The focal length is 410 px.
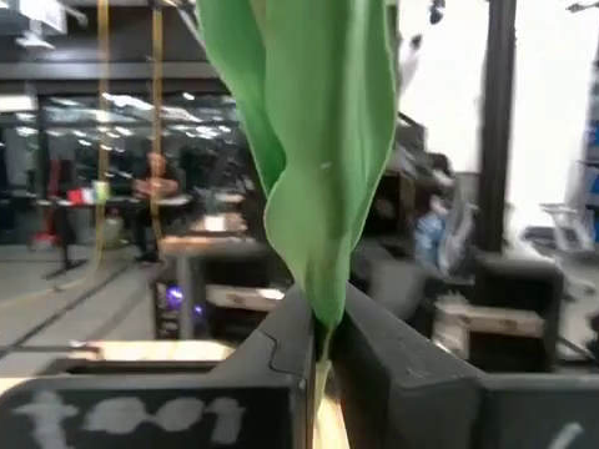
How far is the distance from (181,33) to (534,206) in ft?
12.545

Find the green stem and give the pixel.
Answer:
[320,366]

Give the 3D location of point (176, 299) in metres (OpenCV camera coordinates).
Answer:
(-0.720, 0.442, 2.335)

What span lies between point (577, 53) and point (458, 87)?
1.044 metres

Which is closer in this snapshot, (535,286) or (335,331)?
(335,331)

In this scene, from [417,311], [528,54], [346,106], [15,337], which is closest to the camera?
[346,106]

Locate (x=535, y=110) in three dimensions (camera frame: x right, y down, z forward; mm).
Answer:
(2216, -1071, 3832)

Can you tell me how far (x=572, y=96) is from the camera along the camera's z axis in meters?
3.822

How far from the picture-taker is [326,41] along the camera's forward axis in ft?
0.220

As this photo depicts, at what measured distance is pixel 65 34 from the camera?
391.1cm

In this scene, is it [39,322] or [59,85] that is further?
[59,85]

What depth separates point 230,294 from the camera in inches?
9.69

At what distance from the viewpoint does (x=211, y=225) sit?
2.131 m

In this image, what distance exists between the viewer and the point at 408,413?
2.08 inches

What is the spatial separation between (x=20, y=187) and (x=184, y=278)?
127.83 inches

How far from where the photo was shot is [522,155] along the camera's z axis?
153.80 inches

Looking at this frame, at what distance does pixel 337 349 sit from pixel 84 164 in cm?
463.7

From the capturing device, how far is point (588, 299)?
3.293 meters
